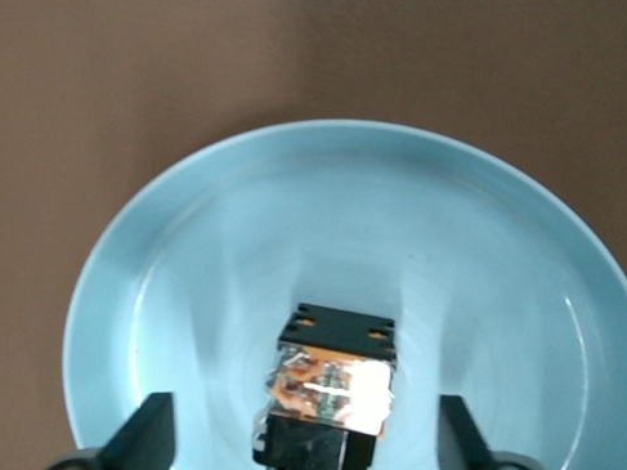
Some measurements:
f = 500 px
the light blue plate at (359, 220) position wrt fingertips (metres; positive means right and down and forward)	0.02, -0.07, -0.01
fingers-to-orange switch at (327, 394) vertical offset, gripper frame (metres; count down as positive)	-0.02
